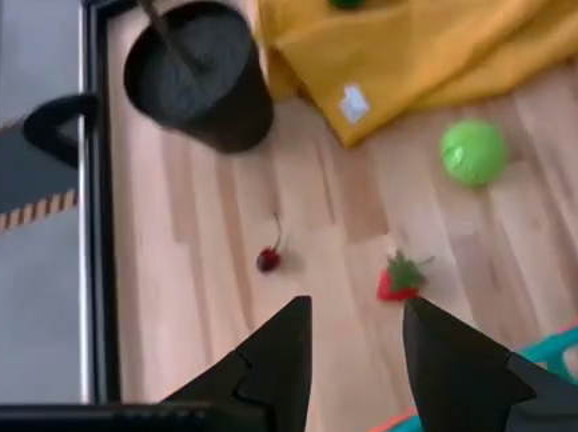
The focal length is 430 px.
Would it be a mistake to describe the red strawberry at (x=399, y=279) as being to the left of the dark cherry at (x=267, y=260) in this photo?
yes
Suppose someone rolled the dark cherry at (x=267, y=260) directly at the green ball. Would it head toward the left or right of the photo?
right
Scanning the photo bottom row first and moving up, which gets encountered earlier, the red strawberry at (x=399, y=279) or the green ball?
the red strawberry
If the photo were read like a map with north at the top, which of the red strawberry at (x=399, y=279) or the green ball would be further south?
the red strawberry
